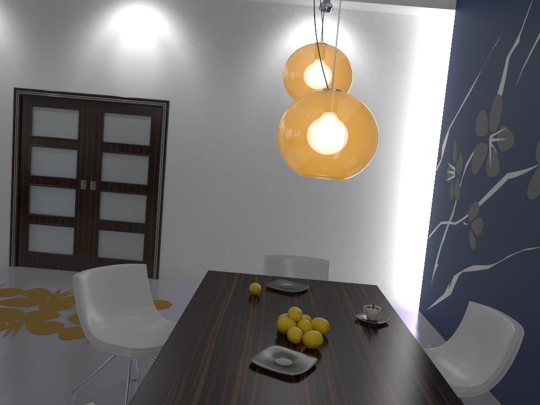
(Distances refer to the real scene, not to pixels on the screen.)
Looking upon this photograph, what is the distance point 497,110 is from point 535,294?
154cm

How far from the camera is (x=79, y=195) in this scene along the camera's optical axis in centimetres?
574

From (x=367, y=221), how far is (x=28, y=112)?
13.3ft

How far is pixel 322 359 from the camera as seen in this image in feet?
6.62

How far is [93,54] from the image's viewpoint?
555cm

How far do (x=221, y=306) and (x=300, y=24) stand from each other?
3872 millimetres

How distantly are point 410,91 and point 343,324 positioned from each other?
148 inches

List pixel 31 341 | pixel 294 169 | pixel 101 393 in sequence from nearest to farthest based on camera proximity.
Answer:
pixel 294 169 < pixel 101 393 < pixel 31 341

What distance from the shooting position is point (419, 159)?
5.61 meters

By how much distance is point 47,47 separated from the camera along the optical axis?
219 inches

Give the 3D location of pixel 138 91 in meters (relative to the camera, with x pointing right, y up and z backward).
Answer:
(-1.48, 1.24, -5.59)

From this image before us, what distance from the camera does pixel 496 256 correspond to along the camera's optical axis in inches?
146

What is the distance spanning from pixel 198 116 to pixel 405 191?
8.16ft

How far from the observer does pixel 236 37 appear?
5506mm

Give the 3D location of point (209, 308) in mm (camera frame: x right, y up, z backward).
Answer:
(-310, -540, -2536)

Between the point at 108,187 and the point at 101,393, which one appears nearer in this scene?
the point at 101,393

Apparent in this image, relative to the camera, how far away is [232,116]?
18.4 feet

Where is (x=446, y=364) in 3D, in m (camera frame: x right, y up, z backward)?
(1.02, -0.94, -2.87)

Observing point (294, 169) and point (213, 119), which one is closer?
point (294, 169)

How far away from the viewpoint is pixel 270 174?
18.6 feet

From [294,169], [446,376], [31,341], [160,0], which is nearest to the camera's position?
[294,169]

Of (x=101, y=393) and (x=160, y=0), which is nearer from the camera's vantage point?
(x=101, y=393)

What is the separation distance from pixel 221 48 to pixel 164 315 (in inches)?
116
